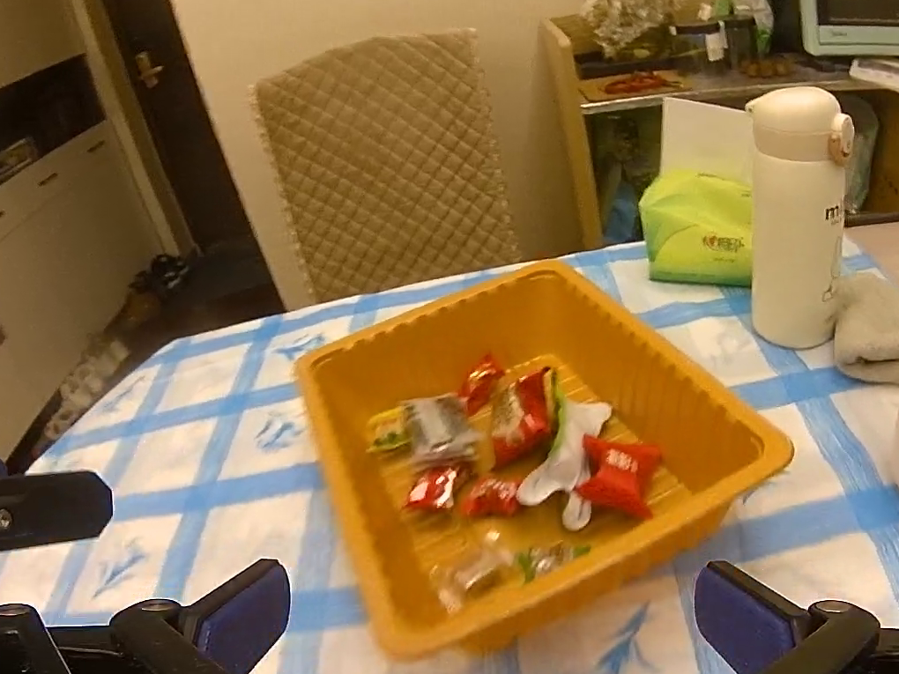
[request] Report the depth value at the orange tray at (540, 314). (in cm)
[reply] Around 51.2 cm
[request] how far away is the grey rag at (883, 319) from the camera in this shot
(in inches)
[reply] Around 16.7 in
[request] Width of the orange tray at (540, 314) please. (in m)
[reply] Around 0.219 m
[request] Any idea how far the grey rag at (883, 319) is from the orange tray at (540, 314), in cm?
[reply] Around 26.7 cm
